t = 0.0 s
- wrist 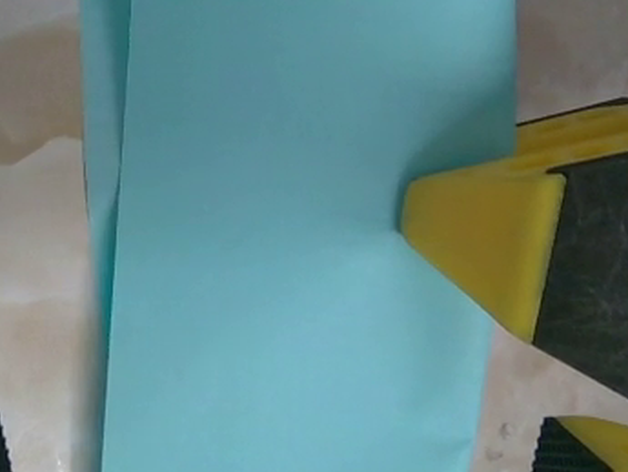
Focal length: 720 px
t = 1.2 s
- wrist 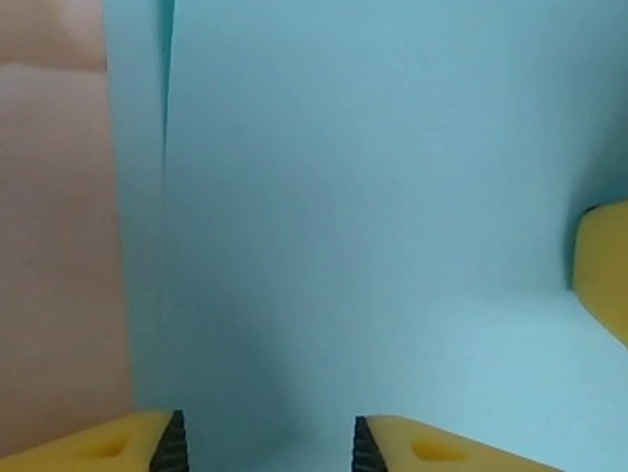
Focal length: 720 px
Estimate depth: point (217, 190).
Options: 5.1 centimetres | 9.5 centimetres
9.5 centimetres
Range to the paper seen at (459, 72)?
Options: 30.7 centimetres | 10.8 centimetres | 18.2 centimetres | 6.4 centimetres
10.8 centimetres
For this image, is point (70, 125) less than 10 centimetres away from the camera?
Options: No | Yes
Yes
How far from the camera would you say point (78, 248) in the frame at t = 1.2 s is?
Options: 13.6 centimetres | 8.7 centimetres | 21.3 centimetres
8.7 centimetres
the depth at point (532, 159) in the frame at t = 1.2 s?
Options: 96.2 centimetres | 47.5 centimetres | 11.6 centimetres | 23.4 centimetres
11.6 centimetres
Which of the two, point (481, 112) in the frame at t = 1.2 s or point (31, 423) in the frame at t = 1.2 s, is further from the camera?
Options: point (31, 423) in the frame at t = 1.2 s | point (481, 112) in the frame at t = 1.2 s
point (481, 112) in the frame at t = 1.2 s
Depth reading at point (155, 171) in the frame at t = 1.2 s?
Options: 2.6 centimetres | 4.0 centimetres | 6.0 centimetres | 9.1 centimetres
9.1 centimetres
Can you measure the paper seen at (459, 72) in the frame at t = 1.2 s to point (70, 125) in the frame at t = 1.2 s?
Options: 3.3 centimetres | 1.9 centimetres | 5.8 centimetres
5.8 centimetres
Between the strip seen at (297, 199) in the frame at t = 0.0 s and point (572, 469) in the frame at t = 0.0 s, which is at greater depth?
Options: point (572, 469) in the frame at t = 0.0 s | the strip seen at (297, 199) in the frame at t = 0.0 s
the strip seen at (297, 199) in the frame at t = 0.0 s
